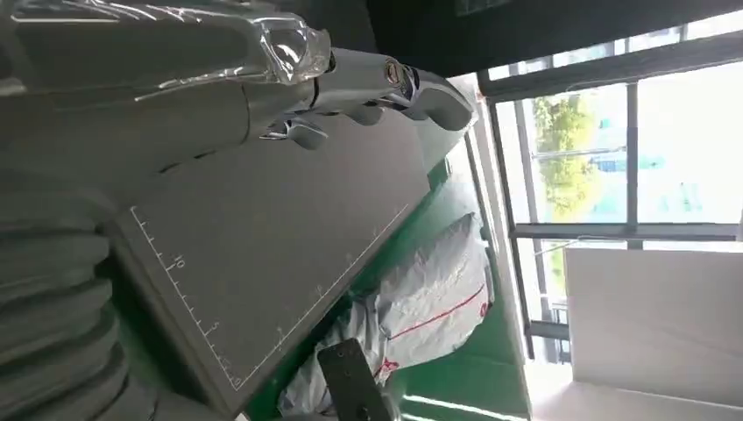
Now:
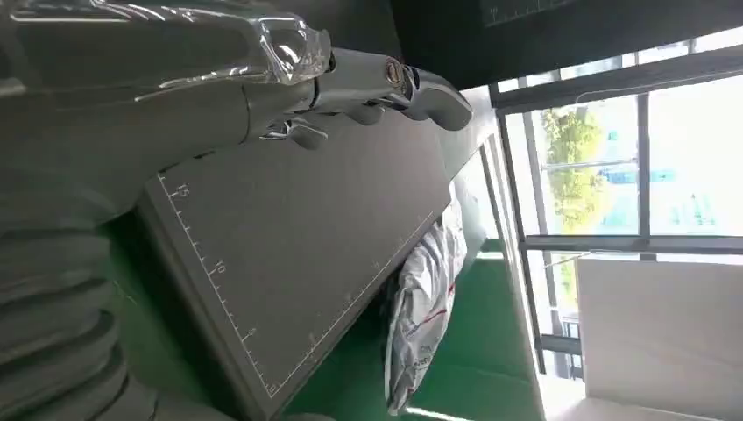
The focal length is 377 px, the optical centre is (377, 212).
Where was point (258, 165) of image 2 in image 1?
[221, 158]
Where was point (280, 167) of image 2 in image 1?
[245, 160]
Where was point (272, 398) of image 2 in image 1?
[238, 391]
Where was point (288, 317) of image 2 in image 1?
[254, 311]
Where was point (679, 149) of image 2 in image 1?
[669, 138]
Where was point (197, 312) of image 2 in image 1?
[156, 308]
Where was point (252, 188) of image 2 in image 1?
[214, 181]
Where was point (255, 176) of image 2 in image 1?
[217, 170]
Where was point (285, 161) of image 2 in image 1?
[250, 154]
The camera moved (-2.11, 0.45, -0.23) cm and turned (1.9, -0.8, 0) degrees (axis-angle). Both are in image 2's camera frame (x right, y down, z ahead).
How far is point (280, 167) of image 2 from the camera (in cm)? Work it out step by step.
Same point in image 1: (245, 160)
Lens distortion: small
Without the rotation = (245, 160) rotated by (-1.9, 0.8, 0) degrees = (251, 173)
Disparity in x = 251 - 280 = -29 px
Pixels from centre = 251 - 377 = -126 px
Depth = (focal length × move right - pixels from centre × move ahead) / disparity = (377 × (-2.11) - (-126) × (-0.23)) / (-29) = (-795.47 - 28.98) / (-29) = -824.45 / (-29) = 28.4 cm
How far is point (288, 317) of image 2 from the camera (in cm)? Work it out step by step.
Same point in image 1: (254, 311)
Lens distortion: small
Without the rotation = (254, 311) rotated by (-1.9, 0.8, 0) degrees = (259, 324)
Disparity in x = 259 - 288 = -29 px
Pixels from centre = 259 - 377 = -118 px
Depth = (focal length × move right - pixels from centre × move ahead) / disparity = (377 × (-2.11) - (-118) × (-0.23)) / (-29) = (-795.47 - 27.14) / (-29) = -822.61 / (-29) = 28.4 cm
